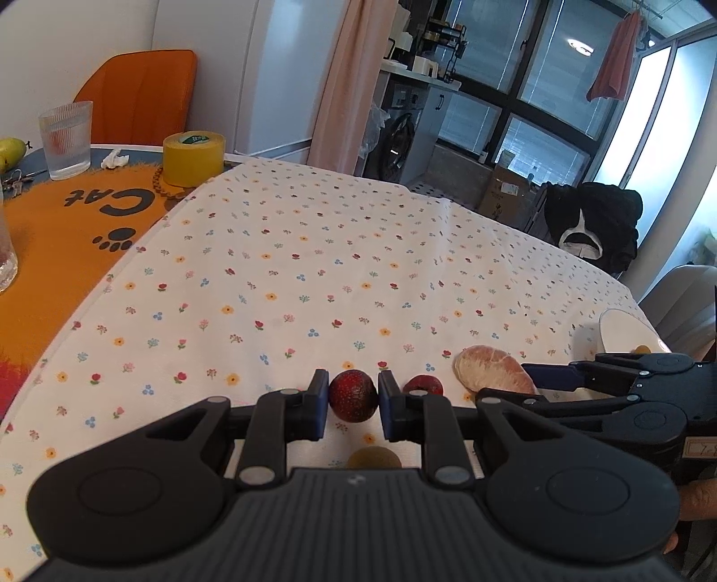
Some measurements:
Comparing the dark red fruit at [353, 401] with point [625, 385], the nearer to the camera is the dark red fruit at [353, 401].
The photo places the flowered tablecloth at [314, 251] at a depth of 29.8 centimetres.
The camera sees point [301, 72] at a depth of 80.8 centimetres.
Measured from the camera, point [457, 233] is 41.0 centimetres away.
